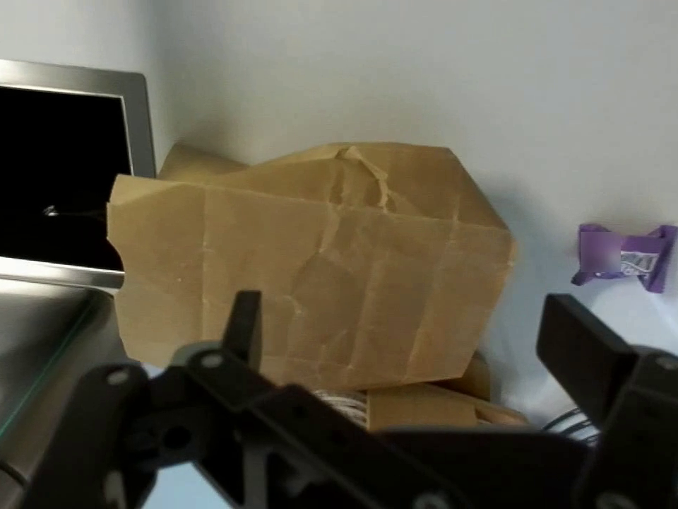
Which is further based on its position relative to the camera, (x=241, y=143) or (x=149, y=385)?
(x=241, y=143)

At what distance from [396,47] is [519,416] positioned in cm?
31.8

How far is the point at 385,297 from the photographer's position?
0.334 metres

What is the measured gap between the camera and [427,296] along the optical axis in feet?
1.088

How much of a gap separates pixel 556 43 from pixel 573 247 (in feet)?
0.479

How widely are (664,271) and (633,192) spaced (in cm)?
6.3

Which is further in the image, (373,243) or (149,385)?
(373,243)

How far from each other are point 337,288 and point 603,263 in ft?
0.617

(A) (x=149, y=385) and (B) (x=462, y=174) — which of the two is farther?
(B) (x=462, y=174)

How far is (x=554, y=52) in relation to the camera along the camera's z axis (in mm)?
320

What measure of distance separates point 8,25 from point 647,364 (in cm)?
40.6

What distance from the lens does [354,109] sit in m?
0.350

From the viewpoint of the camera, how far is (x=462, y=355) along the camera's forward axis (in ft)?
1.172

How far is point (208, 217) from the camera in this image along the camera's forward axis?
0.998ft

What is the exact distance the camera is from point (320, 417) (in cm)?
8.9

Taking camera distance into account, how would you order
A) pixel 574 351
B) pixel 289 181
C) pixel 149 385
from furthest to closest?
pixel 289 181 → pixel 574 351 → pixel 149 385

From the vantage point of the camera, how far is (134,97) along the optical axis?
1.167ft

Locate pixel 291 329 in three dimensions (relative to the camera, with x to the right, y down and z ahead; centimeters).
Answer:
(-3.3, 5.1, 34.9)

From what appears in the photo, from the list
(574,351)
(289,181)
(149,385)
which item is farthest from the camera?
(289,181)

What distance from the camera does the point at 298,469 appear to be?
83mm

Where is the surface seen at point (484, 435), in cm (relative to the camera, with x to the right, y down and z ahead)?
(2.6, 3.3, 9.7)

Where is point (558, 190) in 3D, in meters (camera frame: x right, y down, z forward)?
(0.149, -0.044, 0.367)

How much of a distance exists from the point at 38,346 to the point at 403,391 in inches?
11.50
